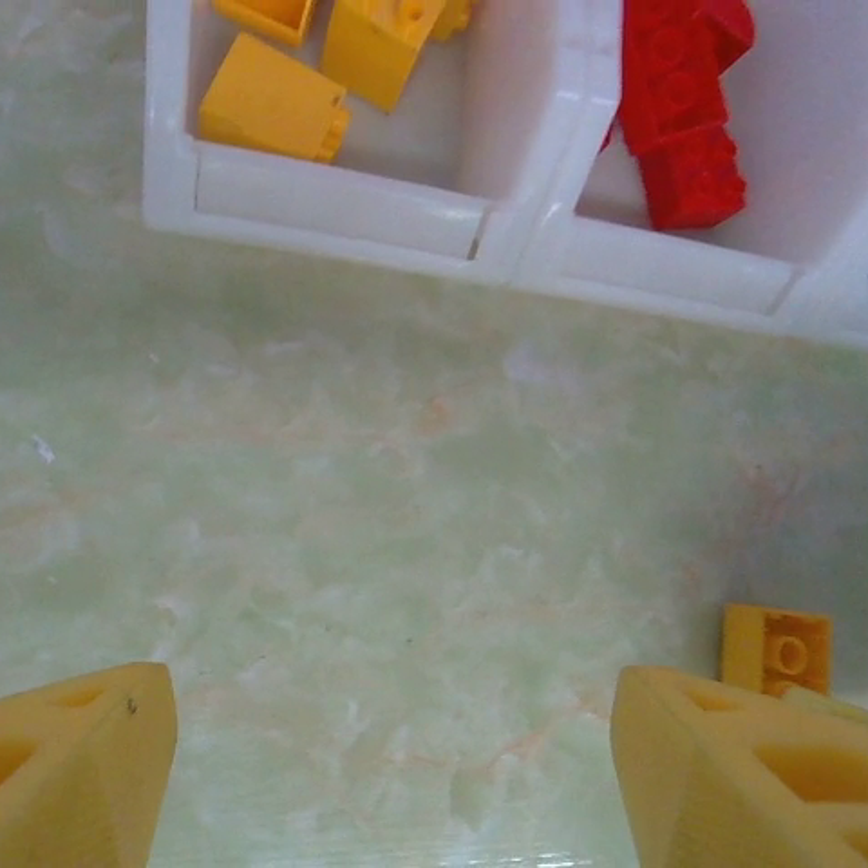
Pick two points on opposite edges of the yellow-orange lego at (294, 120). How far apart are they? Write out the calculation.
Physical size ≈ 4.5 cm
Edge pixels: (213, 80), (341, 144)
Size in pixels = √((341 − 213)² + (144 − 80)²) = 143 px
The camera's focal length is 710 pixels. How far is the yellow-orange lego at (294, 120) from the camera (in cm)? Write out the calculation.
Depth = focal length × physical size / size in pixels = 710 × 4.5 / 143 = 22.3 cm
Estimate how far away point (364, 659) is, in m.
0.241
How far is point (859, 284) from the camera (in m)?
0.260
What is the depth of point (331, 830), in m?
0.230
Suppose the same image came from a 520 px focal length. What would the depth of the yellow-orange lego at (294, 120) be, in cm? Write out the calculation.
Depth = focal length × physical size / size in pixels = 520 × 4.5 / 143 = 16.4 cm
